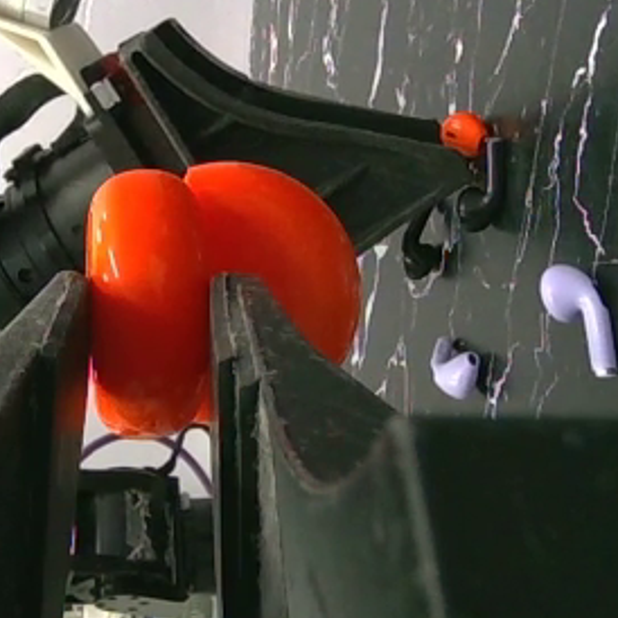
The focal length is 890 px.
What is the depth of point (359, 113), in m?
0.302
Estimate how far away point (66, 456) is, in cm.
10.7
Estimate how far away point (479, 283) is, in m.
0.309
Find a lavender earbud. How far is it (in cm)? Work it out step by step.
Position in the image: (569, 292)
Endpoints: (555, 267), (610, 376)
Apparent span = sqrt((610 - 555)**2 + (376 - 267)**2) = 122 px
Physical span ~ 3.1 cm
Distance = focal length * physical span / apparent span = 890 * 3.1 / 122 = 22.6 cm
